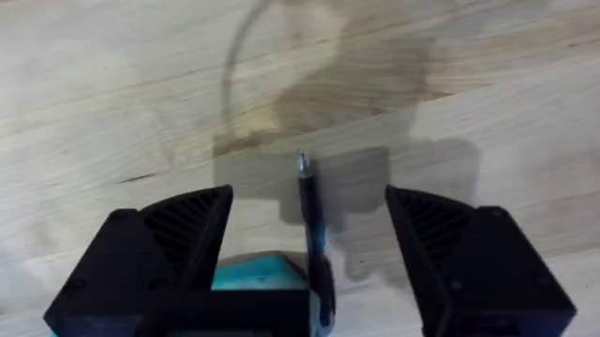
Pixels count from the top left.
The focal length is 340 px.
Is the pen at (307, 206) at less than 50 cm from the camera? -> Yep
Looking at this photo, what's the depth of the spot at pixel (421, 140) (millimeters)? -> 238 mm
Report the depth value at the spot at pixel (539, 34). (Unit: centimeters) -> 21 cm
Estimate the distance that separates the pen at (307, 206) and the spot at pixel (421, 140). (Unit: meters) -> 0.09 m
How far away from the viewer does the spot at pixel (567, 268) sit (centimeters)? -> 25 cm
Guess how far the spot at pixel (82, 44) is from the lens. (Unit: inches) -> 9 in
